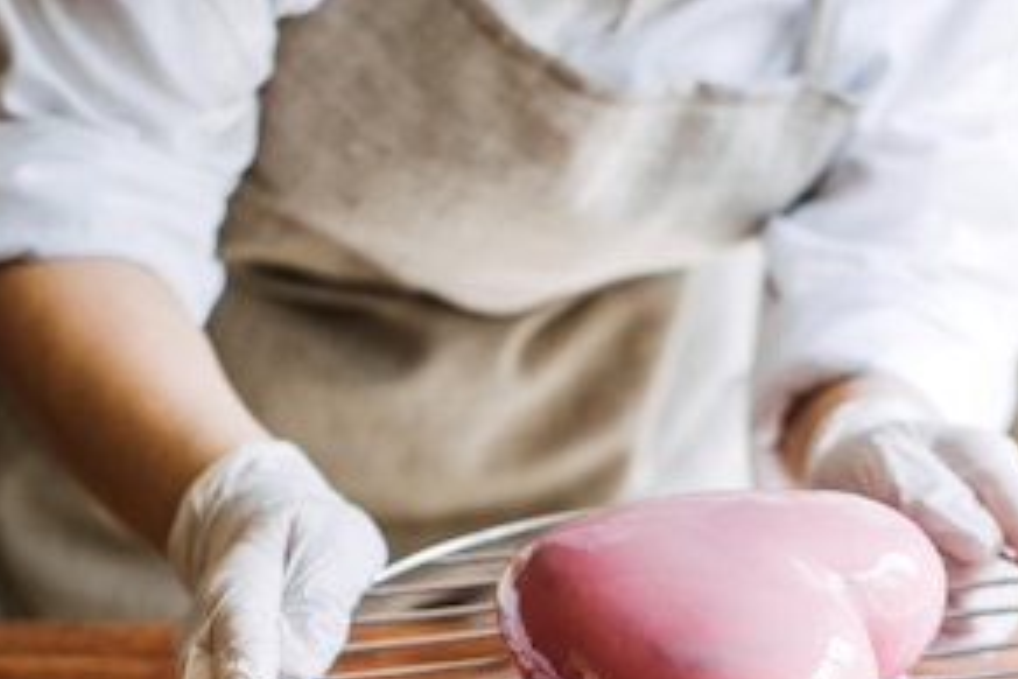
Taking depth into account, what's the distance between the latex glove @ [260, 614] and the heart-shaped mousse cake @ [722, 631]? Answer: ~15 centimeters
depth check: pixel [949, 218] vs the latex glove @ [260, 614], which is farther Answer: pixel [949, 218]
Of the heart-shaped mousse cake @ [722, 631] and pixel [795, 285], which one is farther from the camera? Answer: pixel [795, 285]
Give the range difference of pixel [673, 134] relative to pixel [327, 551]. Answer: ~20 centimeters
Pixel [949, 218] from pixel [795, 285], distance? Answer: ~6 centimeters
